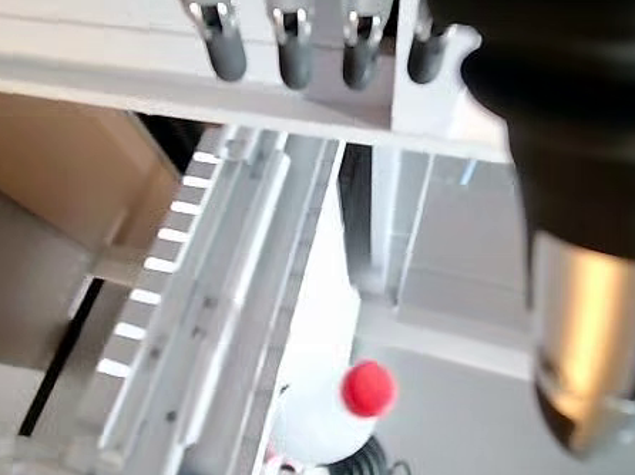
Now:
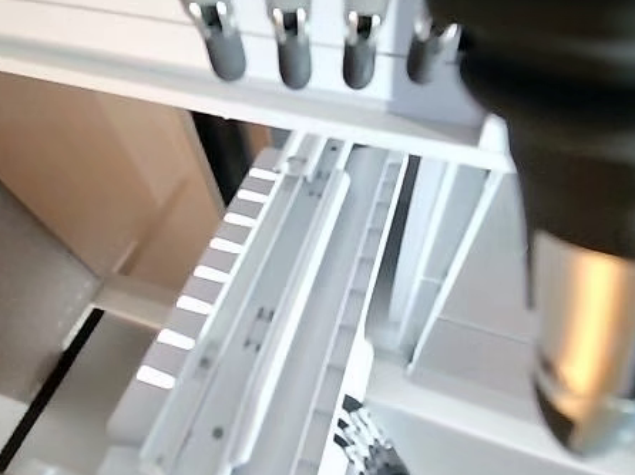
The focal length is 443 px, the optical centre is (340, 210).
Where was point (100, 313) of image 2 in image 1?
[100, 282]
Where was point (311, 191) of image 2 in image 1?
[252, 173]
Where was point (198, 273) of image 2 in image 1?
[148, 265]
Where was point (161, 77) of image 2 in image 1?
[80, 77]
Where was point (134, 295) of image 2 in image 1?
[128, 263]
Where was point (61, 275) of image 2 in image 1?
[53, 253]
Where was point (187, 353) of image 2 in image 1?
[139, 343]
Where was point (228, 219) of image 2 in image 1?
[174, 208]
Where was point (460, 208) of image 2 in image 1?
[411, 169]
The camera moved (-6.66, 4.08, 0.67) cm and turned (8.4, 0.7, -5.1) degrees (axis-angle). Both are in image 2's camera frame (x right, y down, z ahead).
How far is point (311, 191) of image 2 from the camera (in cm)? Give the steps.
Match in image 1: (252, 173)
Lens distortion: small
With the camera's turn undone = (252, 173) rotated by (-8.4, -0.7, 5.1) degrees = (247, 230)
Disparity in x = 247 − 311 = -64 px
Pixels from centre = 247 − 340 = -93 px
Depth = (focal length × move right − pixels from centre × move ahead) / disparity = (443 × (-6.66) − (-93) × 0.67) / (-64) = (-2950.38 − (-62.31)) / (-64) = -2888.07 / (-64) = 45.1 cm
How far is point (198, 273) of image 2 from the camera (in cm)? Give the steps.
Match in image 1: (148, 265)
Lens distortion: small
With the camera's turn undone = (148, 265) rotated by (-8.4, -0.7, 5.1) degrees = (129, 315)
Disparity in x = 129 − 198 = -69 px
Pixels from centre = 129 − 340 = -211 px
Depth = (focal length × move right − pixels from centre × move ahead) / disparity = (443 × (-6.66) − (-211) × 0.67) / (-69) = (-2950.38 − (-141.37)) / (-69) = -2809.01 / (-69) = 40.7 cm
